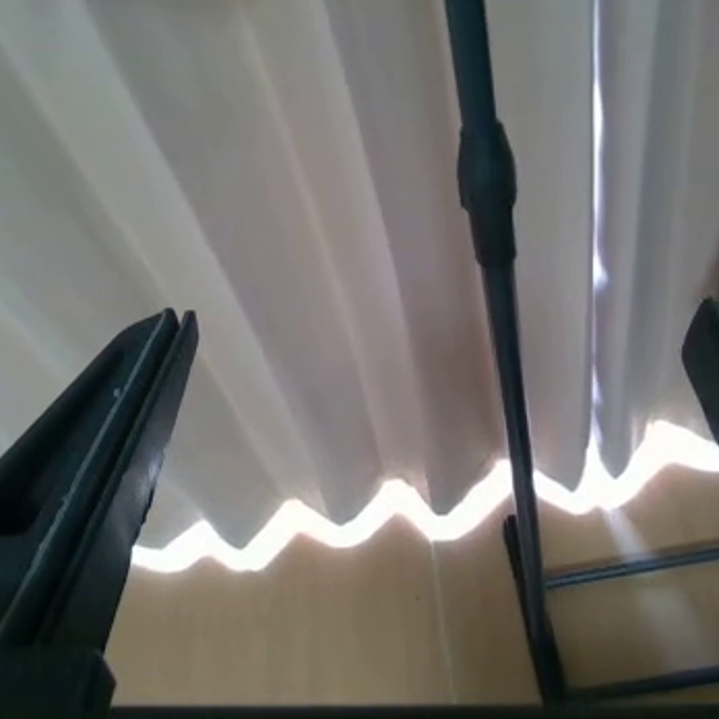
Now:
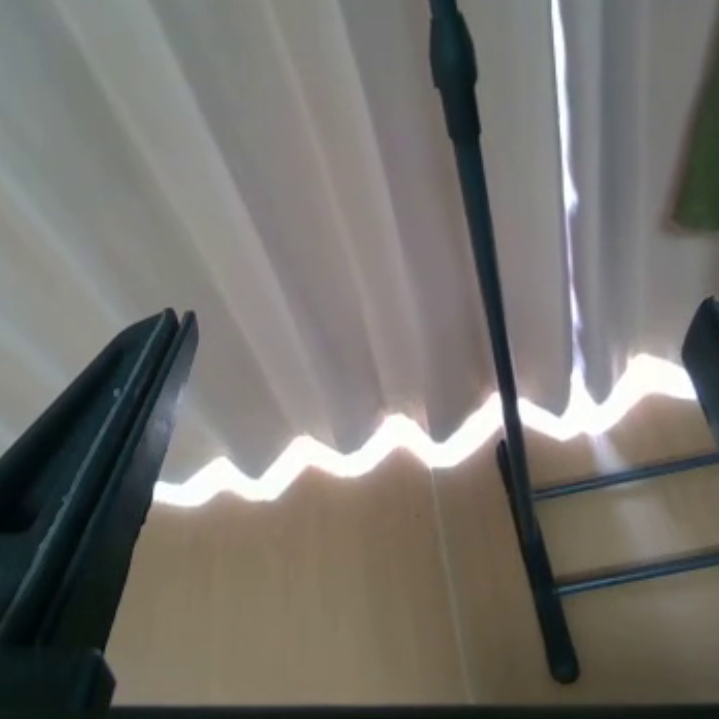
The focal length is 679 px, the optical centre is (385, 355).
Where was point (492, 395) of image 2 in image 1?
[500, 463]
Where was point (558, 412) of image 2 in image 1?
[572, 485]
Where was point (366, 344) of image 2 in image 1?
[364, 413]
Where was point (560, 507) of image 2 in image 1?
[575, 597]
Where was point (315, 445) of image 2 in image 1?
[304, 510]
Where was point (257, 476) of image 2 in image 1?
[240, 544]
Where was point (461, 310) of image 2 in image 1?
[471, 383]
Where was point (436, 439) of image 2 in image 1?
[438, 510]
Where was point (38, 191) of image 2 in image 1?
out of view
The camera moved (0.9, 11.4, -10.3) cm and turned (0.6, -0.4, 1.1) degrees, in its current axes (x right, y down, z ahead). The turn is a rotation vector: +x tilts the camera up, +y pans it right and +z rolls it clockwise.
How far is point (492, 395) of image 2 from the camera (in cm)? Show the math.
Match in image 1: (500, 463)
Lens distortion: small
With the camera's turn undone = (500, 463) rotated by (-0.6, 0.4, -1.1) degrees = (507, 468)
Shift in y = 468 - 395 = 73 px
Pixels from centre = 468 - 355 = 113 px
Depth = (focal length * move down - pixels from centre * move ahead) / shift = (679 * 11.4 - 113 * (-10.3)) / 73 = (7740.6 - (-1163.9)) / 73 = 8904.5 / 73 = 122.0 cm
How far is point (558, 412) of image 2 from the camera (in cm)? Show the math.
Match in image 1: (572, 485)
Lens distortion: small
With the camera's turn undone = (572, 485) rotated by (-0.6, 0.4, -1.1) degrees = (580, 489)
Shift in y = 489 - 412 = 77 px
Pixels from centre = 489 - 355 = 134 px
Depth = (focal length * move down - pixels from centre * move ahead) / shift = (679 * 11.4 - 134 * (-10.3)) / 77 = (7740.6 - (-1380.2)) / 77 = 9120.8 / 77 = 118.5 cm
